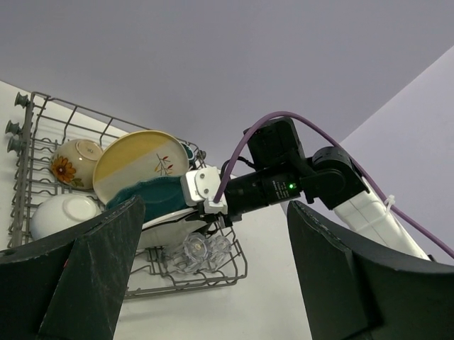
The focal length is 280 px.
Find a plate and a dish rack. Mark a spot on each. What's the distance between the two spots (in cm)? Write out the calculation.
Plate: at (139, 156), depth ≈ 58.1 cm
Dish rack: at (50, 125), depth ≈ 65.4 cm
Difference in the image plane ≈ 25.0 cm
Depth difference = 65.4 - 58.1 = 7.3 cm
Straight-line distance = √(difference in the image plane² + depth difference²) = √(25.0² + 7.3²) = 26.0 cm
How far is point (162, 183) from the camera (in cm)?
51.6
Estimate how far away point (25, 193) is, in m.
0.501
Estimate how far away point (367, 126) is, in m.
1.034
